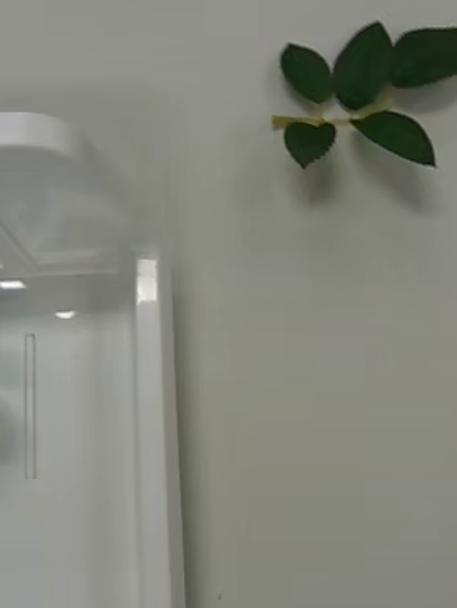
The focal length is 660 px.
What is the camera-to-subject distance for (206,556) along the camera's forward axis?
321 mm

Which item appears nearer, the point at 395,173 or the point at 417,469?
the point at 417,469

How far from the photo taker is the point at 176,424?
0.315 metres

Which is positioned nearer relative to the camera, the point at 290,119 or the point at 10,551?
the point at 10,551

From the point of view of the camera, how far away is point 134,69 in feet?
1.294

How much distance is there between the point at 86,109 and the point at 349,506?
10.43 inches

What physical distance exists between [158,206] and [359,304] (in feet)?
0.404

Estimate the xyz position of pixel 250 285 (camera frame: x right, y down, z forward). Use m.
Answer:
(0.012, -0.009, 0.360)

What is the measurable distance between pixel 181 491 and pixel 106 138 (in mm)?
202

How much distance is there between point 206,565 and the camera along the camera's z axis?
1.050 ft

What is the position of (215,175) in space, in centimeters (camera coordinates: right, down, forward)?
(-0.8, -7.2, 37.7)

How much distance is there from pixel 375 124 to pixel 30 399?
0.235 metres

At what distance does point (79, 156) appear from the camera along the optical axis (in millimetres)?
259

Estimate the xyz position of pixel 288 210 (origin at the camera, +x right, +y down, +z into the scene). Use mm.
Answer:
(34, -52, 372)

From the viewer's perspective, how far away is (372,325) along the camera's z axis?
0.355m

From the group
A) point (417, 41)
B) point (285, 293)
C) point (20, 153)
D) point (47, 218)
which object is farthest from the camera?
point (417, 41)

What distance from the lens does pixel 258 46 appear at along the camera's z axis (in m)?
0.400

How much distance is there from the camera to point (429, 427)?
13.39 inches

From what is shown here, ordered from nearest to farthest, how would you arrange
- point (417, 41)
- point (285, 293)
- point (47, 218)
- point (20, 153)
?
point (20, 153) < point (47, 218) < point (285, 293) < point (417, 41)

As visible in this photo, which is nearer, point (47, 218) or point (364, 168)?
point (47, 218)

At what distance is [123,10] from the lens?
405 mm

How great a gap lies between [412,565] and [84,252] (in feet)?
0.742

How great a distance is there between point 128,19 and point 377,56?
0.148 meters
